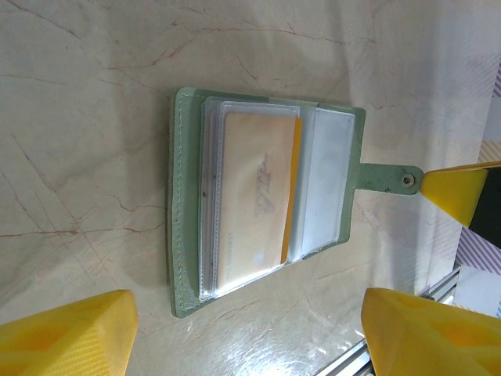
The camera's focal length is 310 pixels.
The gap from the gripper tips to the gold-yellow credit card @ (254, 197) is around 70 millimetres.
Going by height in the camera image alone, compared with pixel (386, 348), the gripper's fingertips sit higher.
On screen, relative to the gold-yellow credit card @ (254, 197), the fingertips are lower.
